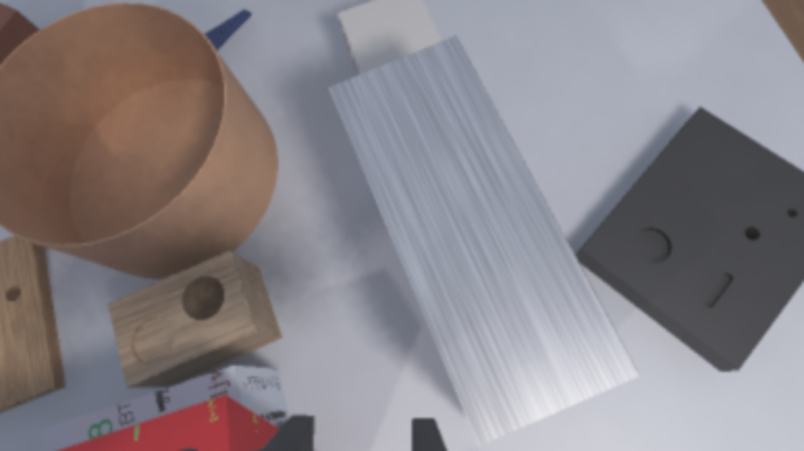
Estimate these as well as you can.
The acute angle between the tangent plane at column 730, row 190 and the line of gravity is 90°.
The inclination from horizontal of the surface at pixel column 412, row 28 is 0°.
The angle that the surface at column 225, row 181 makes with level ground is 90°.
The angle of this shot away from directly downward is 18°.
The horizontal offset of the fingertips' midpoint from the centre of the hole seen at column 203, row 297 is 12.7 centimeters.
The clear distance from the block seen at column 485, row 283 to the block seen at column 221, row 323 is 8.6 centimeters.
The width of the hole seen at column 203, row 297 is 2.4 centimeters.
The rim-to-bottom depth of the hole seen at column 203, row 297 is 2.8 centimeters.
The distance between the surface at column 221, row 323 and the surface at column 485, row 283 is 16.1 centimeters.
